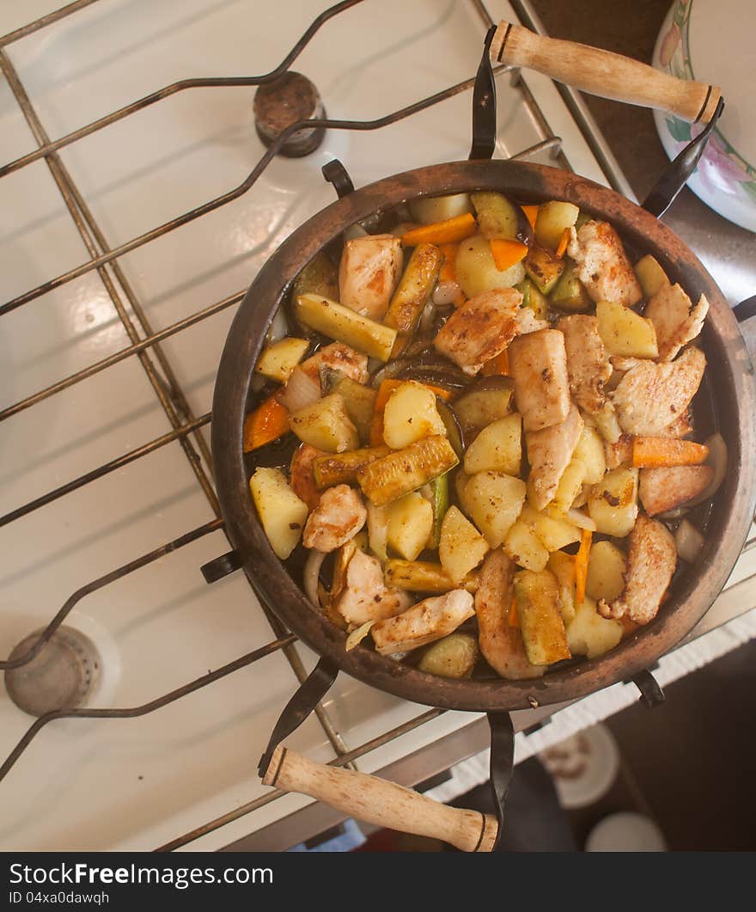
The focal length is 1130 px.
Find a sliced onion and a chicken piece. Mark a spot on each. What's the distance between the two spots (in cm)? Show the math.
Sliced onion: at (716, 465), depth ≈ 58.4 cm
Chicken piece: at (497, 621), depth ≈ 57.8 cm
Offset across the image ≈ 13.9 cm
Depth offset = 58.4 − 57.8 = 0.6 cm
Straight-line distance = √(offset across the image² + depth offset²) = √(13.9² + 0.6²) = 13.9 cm
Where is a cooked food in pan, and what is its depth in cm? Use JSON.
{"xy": [482, 436], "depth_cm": 57.9}
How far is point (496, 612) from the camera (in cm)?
57.8
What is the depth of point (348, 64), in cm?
70.4
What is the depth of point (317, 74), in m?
0.70
